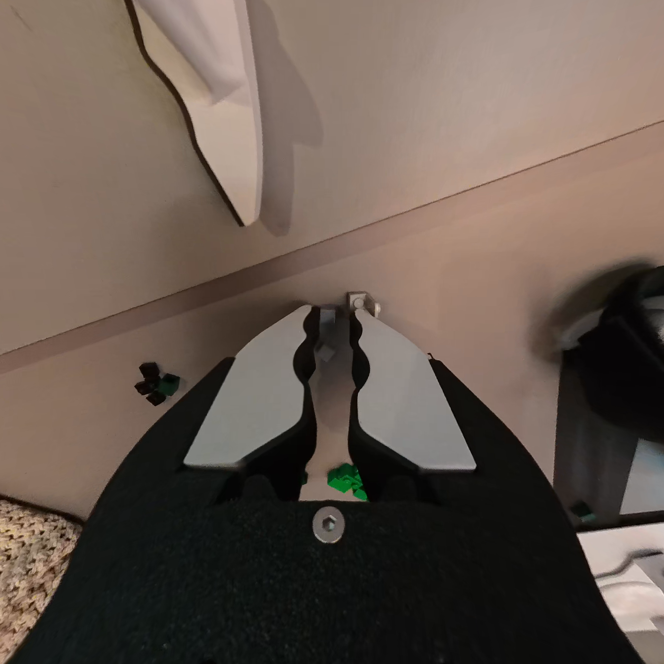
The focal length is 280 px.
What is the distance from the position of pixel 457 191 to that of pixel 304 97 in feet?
0.18

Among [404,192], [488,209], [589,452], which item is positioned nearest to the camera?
[404,192]

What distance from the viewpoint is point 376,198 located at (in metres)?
0.09

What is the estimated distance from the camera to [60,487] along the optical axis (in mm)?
235

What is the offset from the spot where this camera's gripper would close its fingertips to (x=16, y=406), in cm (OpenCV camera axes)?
(-21.8, 6.1, 4.8)

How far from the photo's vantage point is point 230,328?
15.4 centimetres

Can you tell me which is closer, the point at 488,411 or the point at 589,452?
the point at 488,411

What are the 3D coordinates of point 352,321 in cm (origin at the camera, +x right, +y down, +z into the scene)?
(0.9, -0.5, 12.3)

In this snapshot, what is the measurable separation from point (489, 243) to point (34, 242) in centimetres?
18.5

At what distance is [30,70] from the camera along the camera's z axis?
0.265 ft

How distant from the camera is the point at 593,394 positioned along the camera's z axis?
0.13 metres

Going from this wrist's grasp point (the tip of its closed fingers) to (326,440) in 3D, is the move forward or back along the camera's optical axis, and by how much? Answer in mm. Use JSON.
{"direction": "forward", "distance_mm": 50}

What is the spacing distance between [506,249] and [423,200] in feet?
0.20

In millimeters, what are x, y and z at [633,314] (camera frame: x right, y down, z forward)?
(122, -7, 112)

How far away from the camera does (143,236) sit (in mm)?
102

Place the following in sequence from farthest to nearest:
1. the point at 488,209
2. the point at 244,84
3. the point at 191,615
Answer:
1. the point at 488,209
2. the point at 244,84
3. the point at 191,615

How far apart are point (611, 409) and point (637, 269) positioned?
6.6 cm

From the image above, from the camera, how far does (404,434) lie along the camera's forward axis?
7.0 centimetres

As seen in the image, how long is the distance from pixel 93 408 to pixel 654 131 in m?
0.32

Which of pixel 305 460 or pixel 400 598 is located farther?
pixel 305 460

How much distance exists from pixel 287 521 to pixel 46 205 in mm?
131

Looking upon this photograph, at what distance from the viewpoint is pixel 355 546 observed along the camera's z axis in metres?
0.05

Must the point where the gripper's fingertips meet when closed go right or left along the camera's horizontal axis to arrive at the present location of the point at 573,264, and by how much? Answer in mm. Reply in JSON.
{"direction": "right", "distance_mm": 111}

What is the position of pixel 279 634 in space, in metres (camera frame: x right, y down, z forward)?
(-0.007, 0.041, 0.038)

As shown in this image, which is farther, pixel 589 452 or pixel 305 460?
pixel 589 452

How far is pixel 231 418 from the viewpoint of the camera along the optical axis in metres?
0.07

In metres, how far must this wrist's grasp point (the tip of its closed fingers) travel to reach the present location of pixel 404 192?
0.07
